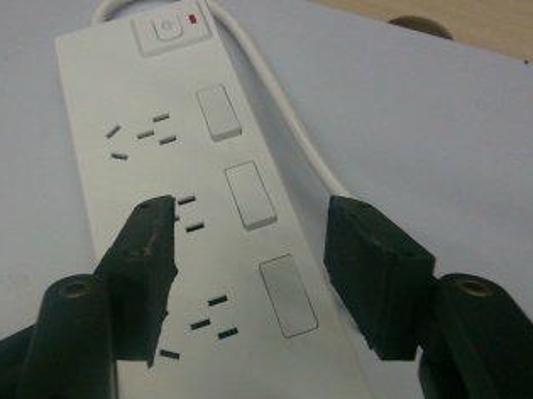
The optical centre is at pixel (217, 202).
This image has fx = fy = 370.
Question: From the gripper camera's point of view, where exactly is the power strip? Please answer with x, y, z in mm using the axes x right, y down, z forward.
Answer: (14, 53, 135)

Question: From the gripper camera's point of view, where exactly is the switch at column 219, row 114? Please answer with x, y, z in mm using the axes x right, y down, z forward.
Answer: (1, -41, 172)

